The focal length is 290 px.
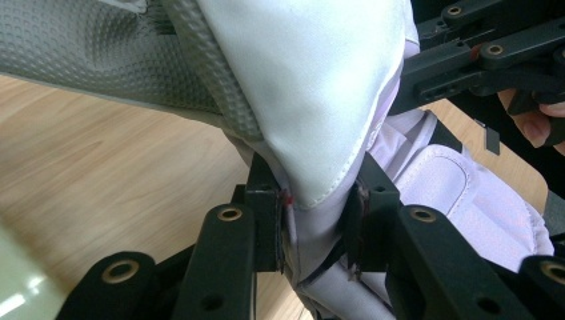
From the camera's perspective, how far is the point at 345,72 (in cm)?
7.1

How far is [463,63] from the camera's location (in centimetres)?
11.5

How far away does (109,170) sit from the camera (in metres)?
0.24

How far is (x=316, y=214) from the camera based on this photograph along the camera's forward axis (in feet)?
0.28

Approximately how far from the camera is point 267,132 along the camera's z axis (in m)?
0.07

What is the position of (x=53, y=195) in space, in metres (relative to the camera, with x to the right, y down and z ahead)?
(-0.178, 0.027, 0.224)

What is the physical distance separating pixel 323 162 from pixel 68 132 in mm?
264

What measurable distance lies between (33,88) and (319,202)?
0.31 metres

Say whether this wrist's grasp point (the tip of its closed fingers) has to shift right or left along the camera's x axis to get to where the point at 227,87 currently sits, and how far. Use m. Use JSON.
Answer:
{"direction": "left", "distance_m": 0.023}

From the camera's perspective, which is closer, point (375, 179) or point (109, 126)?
point (375, 179)

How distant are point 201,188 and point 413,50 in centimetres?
20.2

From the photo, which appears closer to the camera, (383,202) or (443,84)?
(383,202)

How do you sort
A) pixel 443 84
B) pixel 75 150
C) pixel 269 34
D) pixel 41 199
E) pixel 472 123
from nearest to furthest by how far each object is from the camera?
pixel 269 34, pixel 443 84, pixel 41 199, pixel 75 150, pixel 472 123

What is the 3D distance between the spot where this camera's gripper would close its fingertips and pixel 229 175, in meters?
0.17

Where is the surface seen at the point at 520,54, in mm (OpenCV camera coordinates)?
(86, -39, 104)

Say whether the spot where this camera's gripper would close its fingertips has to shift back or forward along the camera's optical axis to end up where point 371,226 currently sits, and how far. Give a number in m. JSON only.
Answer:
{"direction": "back", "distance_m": 0.036}

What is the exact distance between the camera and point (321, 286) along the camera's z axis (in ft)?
0.31

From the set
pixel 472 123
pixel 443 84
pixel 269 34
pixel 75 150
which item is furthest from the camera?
pixel 472 123

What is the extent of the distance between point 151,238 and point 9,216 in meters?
0.10

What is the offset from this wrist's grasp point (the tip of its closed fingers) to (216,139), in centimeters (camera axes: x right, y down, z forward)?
(-7.5, -2.8, 17.4)

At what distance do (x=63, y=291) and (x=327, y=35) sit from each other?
9.39 inches

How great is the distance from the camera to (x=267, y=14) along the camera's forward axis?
61 mm

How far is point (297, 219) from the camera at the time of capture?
0.09 m

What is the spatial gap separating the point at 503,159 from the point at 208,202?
399 millimetres

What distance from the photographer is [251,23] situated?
0.203 ft

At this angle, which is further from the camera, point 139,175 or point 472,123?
point 472,123

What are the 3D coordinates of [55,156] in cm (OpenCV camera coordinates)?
(-18.8, -0.3, 23.7)
